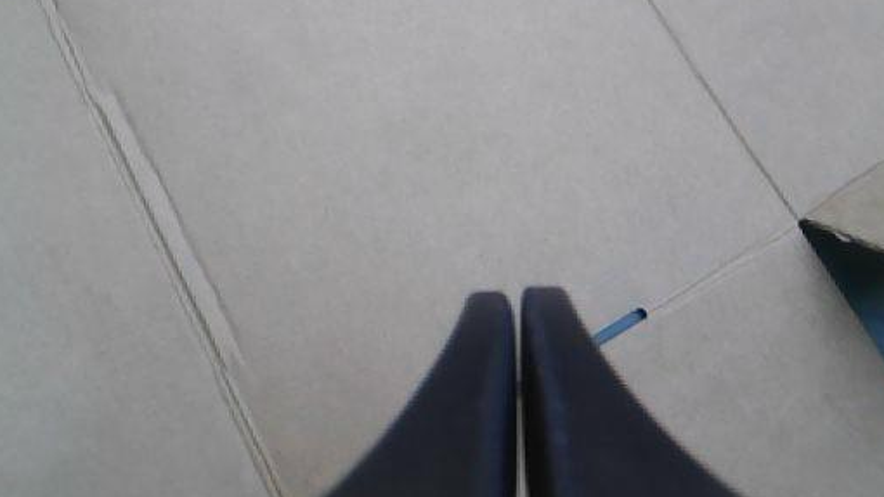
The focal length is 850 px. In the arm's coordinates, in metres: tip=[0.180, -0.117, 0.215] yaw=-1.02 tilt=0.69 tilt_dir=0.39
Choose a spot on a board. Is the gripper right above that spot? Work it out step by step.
Board: pixel (397, 16)
Going straight down, the gripper lands at: (454, 385)
Offset right in the picture ≈ -0.019 m
Offset up in the picture ≈ 0.121 m
Picture right, in the arm's axes = (cos(yaw), sin(yaw)) = (cos(-1.02), sin(-1.02)) = (0.523, -0.852)
Picture up, in the arm's axes = (-sin(yaw), cos(yaw)) = (0.852, 0.523)
Move = offset right * picture right + offset up * picture up = -0.019 * (0.523, -0.852) + 0.121 * (0.852, 0.523) = (0.093, 0.079) m
New position = tip + move = (0.180, -0.117) + (0.093, 0.079) = (0.273, -0.038) m
Distance to move = sqrt(0.093^2 + 0.079^2) = 0.122 m
Lined up (within 0.02 m)? 0.122 >= 0.02, so no
